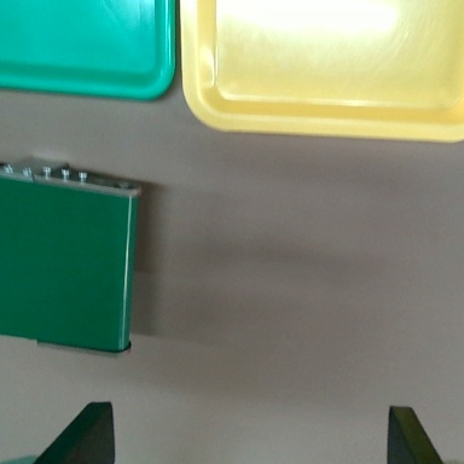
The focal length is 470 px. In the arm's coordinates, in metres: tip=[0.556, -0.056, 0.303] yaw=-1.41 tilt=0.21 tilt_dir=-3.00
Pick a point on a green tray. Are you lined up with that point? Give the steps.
Green tray: pixel (77, 24)
Where the gripper would land: (272, 207)
Offset right in the image ≈ -0.162 m
Offset up in the image ≈ 0.163 m
Image right, in the arm's axes = (cos(yaw), sin(yaw)) = (cos(-1.41), sin(-1.41)) = (0.160, -0.987)
Image up, in the arm's axes = (-sin(yaw), cos(yaw)) = (0.987, 0.160)
Move = offset right × image right + offset up × image up = -0.162 × (0.160, -0.987) + 0.163 × (0.987, 0.160) = (0.135, 0.186) m
Target = tip + move = (0.556, -0.056) + (0.135, 0.186) = (0.691, 0.130) m
Length of the move = √(0.135² + 0.186²) = 0.230 m
Lined up (within 0.02 m)? 0.230 ≥ 0.02, so no
